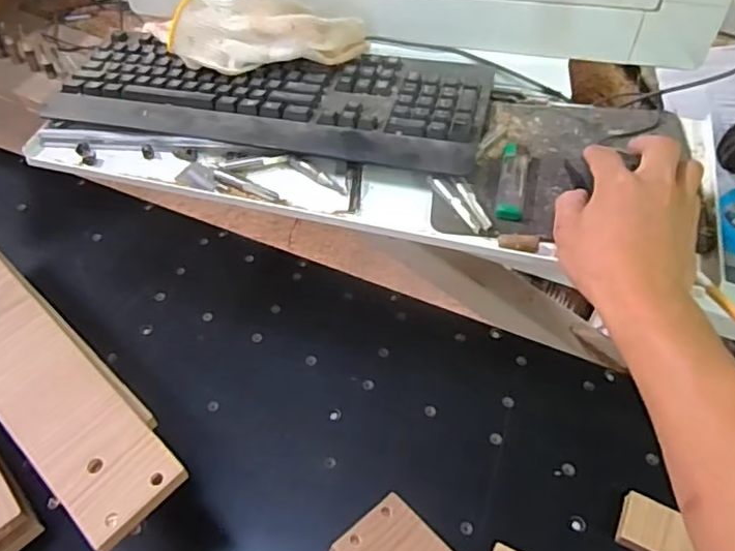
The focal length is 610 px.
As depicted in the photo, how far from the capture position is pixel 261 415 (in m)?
0.655

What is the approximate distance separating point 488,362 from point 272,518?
11.25 inches

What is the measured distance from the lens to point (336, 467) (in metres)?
0.621

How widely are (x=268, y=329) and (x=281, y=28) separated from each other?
0.341 meters

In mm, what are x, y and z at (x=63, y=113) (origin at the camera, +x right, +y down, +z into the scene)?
(-322, -171, 602)

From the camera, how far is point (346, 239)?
213.6cm

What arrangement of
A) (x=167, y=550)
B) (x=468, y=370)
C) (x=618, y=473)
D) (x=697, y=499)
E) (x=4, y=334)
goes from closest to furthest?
1. (x=697, y=499)
2. (x=4, y=334)
3. (x=167, y=550)
4. (x=618, y=473)
5. (x=468, y=370)

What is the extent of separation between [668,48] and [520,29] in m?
0.134

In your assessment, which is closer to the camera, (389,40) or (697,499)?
(697,499)

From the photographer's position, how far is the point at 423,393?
677 mm

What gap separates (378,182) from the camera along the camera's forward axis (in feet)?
1.858

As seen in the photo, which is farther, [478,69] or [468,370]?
[468,370]

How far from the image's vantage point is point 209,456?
62.1 cm

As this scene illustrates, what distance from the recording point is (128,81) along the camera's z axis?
0.618m

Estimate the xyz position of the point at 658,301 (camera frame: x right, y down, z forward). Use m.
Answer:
(0.184, 0.016, 0.416)

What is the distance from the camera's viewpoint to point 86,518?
0.429m

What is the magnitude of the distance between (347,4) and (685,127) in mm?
350

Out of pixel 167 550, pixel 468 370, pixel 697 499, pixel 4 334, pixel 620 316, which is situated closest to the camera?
pixel 697 499

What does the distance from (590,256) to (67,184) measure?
74.3 cm

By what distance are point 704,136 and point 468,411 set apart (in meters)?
0.345

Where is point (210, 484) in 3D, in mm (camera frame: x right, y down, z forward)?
(-162, 210, 605)

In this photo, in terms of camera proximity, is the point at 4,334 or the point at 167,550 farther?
the point at 167,550

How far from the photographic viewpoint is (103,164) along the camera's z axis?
587 mm
